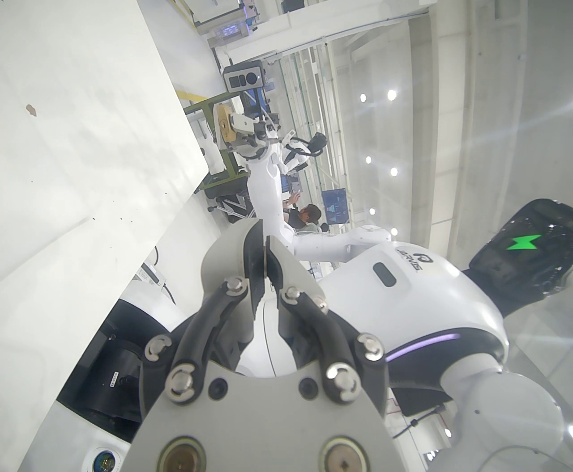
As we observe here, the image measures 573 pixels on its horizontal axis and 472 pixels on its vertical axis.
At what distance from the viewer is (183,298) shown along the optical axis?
147.7 centimetres

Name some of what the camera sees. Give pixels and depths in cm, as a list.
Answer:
- key (265, 261): 12.2 cm

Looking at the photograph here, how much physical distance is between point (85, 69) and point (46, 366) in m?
0.43

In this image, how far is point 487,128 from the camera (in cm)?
273.6

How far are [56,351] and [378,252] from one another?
1.753ft

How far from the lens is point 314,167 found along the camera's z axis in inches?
210.54

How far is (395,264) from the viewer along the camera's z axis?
1.341 ft

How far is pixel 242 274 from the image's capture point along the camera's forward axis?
0.333 feet

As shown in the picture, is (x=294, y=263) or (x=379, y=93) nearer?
(x=294, y=263)

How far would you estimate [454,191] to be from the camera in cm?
376.1

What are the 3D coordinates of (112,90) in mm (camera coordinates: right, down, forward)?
(-297, -278, 377)

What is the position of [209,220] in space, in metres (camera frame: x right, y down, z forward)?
(-0.652, -0.195, 2.281)

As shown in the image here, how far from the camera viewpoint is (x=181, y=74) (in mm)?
2668

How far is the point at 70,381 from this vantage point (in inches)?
18.63

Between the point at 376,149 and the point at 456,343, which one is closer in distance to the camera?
the point at 456,343

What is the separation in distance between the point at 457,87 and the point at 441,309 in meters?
4.15

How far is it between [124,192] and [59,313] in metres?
0.21

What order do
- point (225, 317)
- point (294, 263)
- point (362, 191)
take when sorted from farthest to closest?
1. point (362, 191)
2. point (294, 263)
3. point (225, 317)
